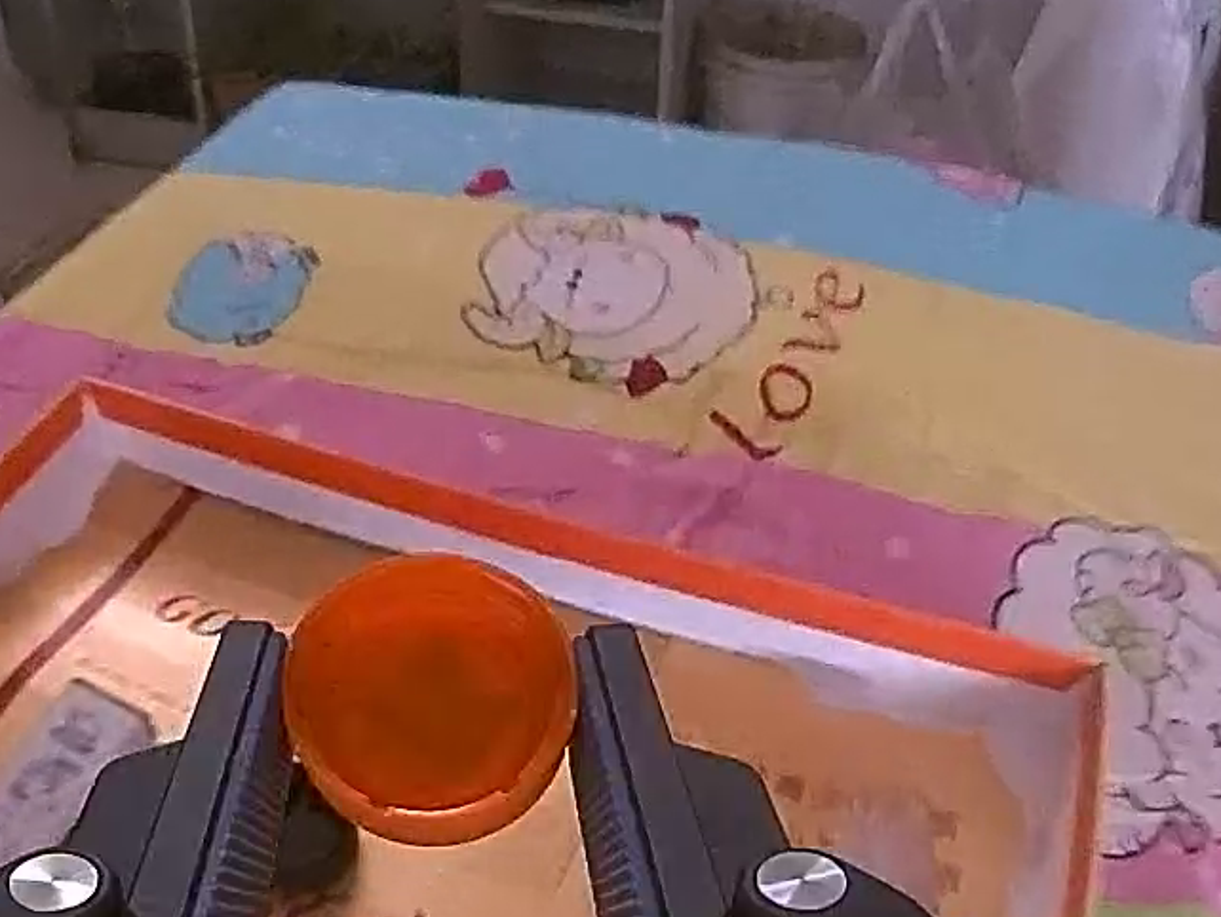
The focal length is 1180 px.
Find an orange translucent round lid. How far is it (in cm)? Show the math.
Pixel: (434, 699)
Endpoints: (430, 552), (430, 849)
Size in the image = 849 - 552 = 297 px
Real size ≈ 3.2 cm
Depth = focal length · real size / size in the image = 1180 · 3.2 / 297 = 12.7 cm
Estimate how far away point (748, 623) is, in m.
0.28
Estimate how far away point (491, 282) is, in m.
0.44
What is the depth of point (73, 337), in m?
0.43
